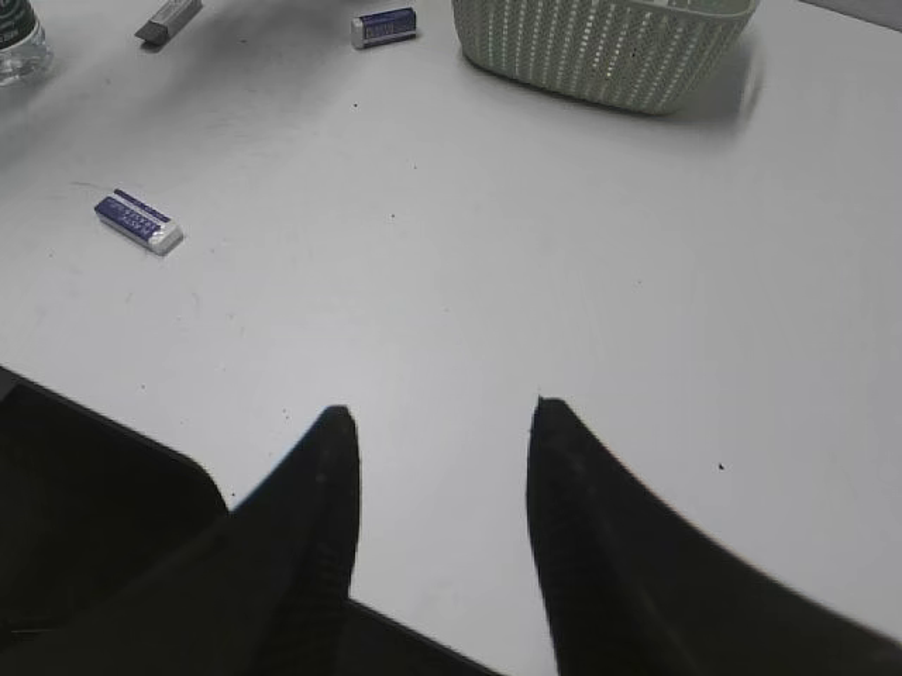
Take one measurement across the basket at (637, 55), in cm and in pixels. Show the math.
True size ~ 17.5 cm
Opposite edges: (467, 57), (720, 57)
Apparent size = 720 - 467 = 253 px
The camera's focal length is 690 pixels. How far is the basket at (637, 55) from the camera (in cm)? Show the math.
Depth = focal length * true size / apparent size = 690 * 17.5 / 253 = 47.7 cm
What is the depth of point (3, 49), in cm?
45.7
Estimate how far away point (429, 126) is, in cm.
48.3
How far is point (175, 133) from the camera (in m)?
0.46
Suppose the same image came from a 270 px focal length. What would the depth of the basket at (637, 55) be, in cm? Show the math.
Depth = focal length * true size / apparent size = 270 * 17.5 / 253 = 18.7 cm
